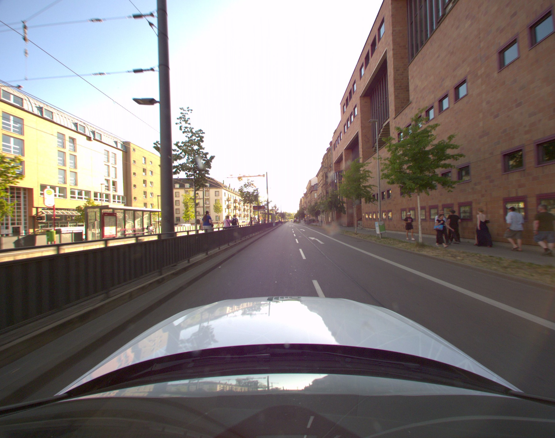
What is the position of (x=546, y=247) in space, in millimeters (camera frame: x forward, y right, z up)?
(6860, 8770, -980)

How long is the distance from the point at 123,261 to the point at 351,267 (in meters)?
6.08

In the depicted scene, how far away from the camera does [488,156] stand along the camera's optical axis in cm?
959

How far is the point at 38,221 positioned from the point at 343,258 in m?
42.6

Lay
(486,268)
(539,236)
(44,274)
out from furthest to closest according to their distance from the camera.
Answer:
(539,236)
(486,268)
(44,274)

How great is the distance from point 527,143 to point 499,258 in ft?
16.0

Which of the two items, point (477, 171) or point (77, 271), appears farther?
point (477, 171)

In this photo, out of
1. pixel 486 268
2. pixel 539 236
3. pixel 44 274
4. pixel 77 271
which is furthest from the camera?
pixel 539 236

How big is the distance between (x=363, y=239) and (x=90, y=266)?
15325 millimetres

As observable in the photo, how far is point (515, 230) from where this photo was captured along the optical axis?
26.4 feet

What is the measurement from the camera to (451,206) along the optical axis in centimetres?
1194

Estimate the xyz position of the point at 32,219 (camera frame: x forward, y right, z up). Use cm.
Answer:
(2874, -3451, -21)

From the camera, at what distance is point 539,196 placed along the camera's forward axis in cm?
771

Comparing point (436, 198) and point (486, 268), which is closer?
point (486, 268)

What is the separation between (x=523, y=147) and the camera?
815 centimetres

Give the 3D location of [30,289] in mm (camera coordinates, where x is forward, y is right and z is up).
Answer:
(2390, -2892, -820)

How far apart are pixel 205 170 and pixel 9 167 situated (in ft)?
35.4

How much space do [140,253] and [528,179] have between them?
13.1 meters

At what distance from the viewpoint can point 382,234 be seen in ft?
57.1

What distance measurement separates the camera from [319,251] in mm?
10335

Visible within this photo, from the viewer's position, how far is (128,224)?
1991 centimetres

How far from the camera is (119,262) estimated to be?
12.0ft

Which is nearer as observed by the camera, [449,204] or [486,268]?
[486,268]
